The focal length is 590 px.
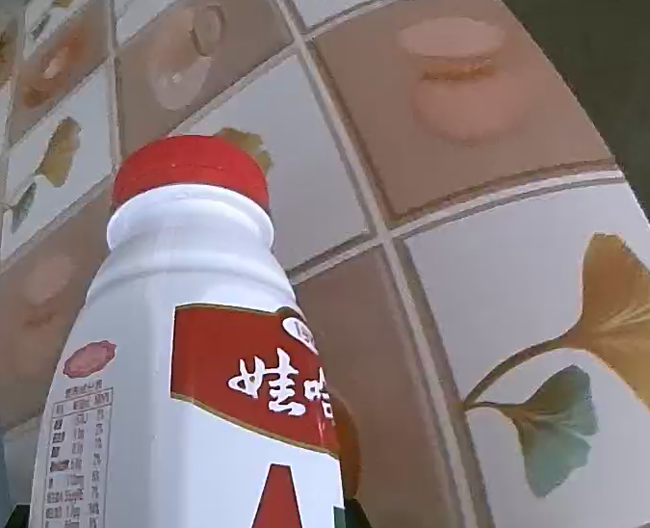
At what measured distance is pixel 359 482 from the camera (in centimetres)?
15.7

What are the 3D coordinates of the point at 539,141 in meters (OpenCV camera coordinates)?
(0.070, -0.041, 0.180)

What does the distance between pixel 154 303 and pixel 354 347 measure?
0.279 ft

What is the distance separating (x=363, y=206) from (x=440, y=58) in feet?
0.228

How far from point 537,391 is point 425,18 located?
150 millimetres

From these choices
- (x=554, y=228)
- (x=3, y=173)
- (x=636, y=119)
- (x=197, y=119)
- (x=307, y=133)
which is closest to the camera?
(x=554, y=228)

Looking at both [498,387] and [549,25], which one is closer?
[498,387]

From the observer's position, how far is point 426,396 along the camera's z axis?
0.160 metres

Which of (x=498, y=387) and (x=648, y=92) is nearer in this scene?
(x=498, y=387)

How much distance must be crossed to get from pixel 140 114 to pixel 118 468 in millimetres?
237

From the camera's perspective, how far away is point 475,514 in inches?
5.53

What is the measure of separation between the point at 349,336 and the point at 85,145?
0.672ft

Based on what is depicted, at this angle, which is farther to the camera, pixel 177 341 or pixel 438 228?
pixel 438 228

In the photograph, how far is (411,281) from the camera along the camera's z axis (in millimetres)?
177

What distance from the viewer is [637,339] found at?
14.3 centimetres

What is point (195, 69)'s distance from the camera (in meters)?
0.275

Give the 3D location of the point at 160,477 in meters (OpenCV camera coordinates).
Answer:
(-0.024, 0.032, 0.082)

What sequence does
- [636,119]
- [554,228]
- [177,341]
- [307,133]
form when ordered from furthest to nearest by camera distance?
1. [636,119]
2. [307,133]
3. [554,228]
4. [177,341]

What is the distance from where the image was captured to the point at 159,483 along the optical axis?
0.268 ft

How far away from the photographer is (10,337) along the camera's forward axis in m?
0.271

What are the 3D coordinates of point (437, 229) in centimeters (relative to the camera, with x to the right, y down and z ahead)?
(3.5, -1.1, 18.1)

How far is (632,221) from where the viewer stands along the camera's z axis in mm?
157

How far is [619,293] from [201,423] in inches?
4.76
